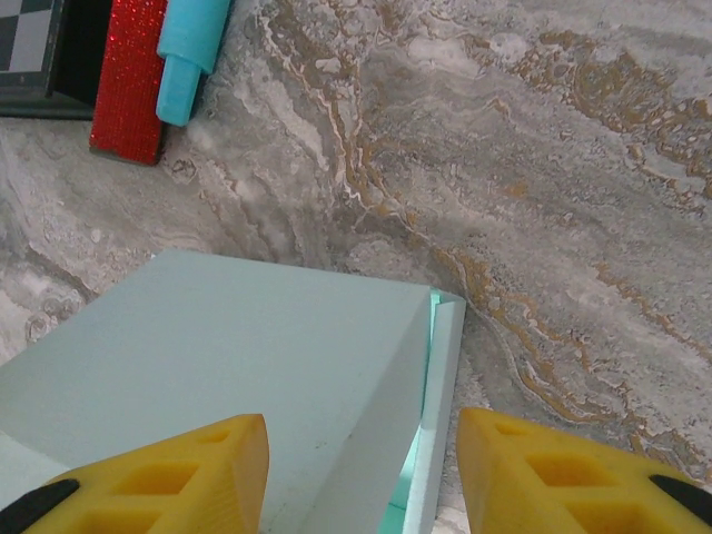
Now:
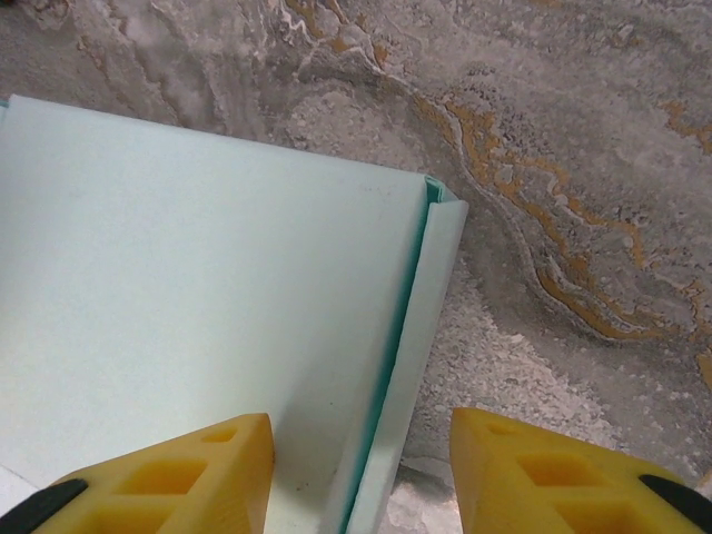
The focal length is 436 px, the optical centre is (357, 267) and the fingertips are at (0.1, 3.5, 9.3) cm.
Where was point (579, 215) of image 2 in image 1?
[545, 333]
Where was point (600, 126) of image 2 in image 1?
[555, 275]
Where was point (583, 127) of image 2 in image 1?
[545, 275]
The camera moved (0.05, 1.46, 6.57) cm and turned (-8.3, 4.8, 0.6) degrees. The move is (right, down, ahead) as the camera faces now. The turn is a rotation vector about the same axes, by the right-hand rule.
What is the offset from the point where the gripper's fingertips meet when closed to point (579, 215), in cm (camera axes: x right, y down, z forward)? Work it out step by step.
Same point in image 1: (545, 333)
Lens distortion: small
Without the rotation = (545, 333) rotated by (8.3, -4.8, -0.6) degrees = (502, 267)
Disparity in x = 502 - 579 = -77 px
Pixels from centre = 502 - 357 = 145 px
Depth = (focal length × move right - pixels from centre × move ahead) / disparity = (436 × 0.05 - 145 × 6.57) / (-77) = (21.8 - 952.65) / (-77) = -930.85 / (-77) = 12.1 cm
Right of the camera = (x - centre x) × depth / focal length = (579 - 357) × 12.1 / 436 = 6.2 cm
Down from the camera = (y - centre y) × depth / focal length = (215 - 267) × 12.1 / 436 = -1.4 cm
Offset = (right, down, depth) - fingertips = (6.2, -1.4, 12.1) - (0.1, 3.5, 9.3) = (6.1, -4.9, 2.8) cm
Between the fingers? no
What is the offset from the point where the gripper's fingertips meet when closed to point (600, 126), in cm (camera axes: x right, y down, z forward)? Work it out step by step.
Same point in image 1: (555, 275)
Lens distortion: small
Without the rotation = (555, 275) rotated by (8.3, -4.8, -0.6) degrees = (514, 210)
Disparity in x = 514 - 600 = -86 px
Pixels from centre = 514 - 357 = 157 px
Depth = (focal length × move right - pixels from centre × move ahead) / disparity = (436 × 0.05 - 157 × 6.57) / (-86) = (21.8 - 1031.49) / (-86) = -1009.69 / (-86) = 11.7 cm
Right of the camera = (x - centre x) × depth / focal length = (600 - 357) × 11.7 / 436 = 6.5 cm
Down from the camera = (y - centre y) × depth / focal length = (126 - 267) × 11.7 / 436 = -3.8 cm
Offset = (right, down, depth) - fingertips = (6.5, -3.8, 11.7) - (0.1, 3.5, 9.3) = (6.4, -7.3, 2.4) cm
Between the fingers? no
